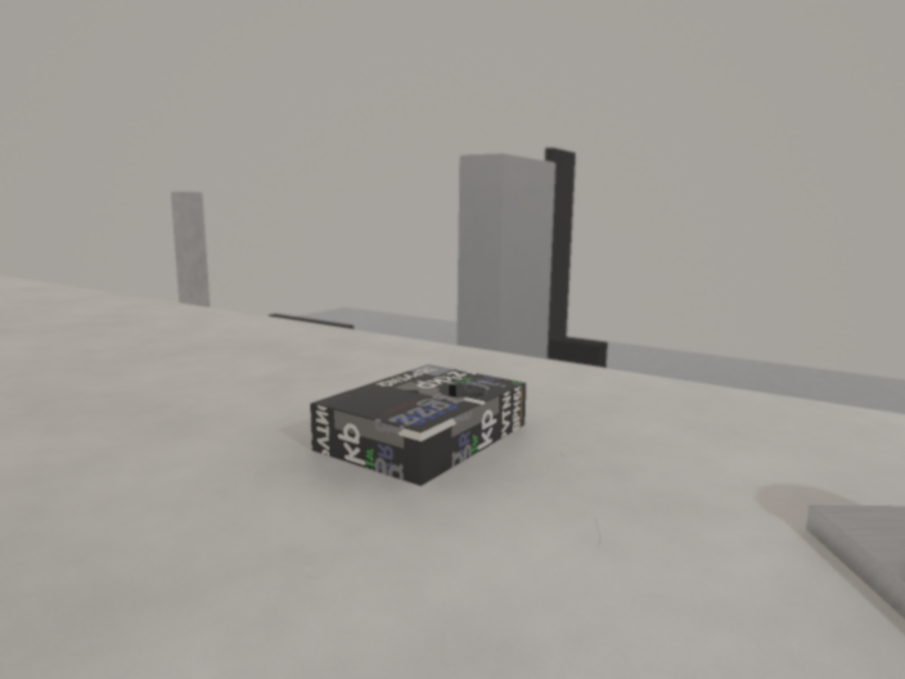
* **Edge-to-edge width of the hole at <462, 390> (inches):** 0.9
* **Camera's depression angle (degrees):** 12
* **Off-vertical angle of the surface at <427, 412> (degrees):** 90
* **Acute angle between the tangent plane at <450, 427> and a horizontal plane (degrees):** 89
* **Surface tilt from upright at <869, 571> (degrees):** 0
